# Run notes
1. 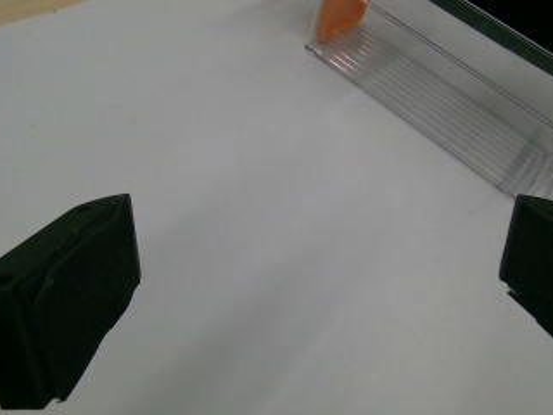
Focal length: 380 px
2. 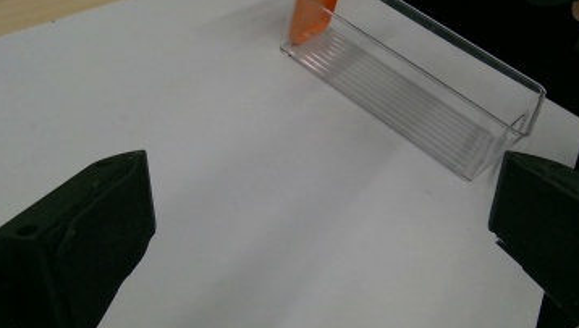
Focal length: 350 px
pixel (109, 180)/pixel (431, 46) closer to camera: Pixel (109, 180)
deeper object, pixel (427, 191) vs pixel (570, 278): Pixel (427, 191)
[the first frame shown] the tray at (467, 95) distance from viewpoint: 0.382 metres
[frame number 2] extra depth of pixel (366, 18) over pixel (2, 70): 0.190 metres
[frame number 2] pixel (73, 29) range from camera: 0.341 metres
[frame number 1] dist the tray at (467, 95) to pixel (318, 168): 0.209 metres
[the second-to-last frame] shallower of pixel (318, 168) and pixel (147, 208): Pixel (147, 208)
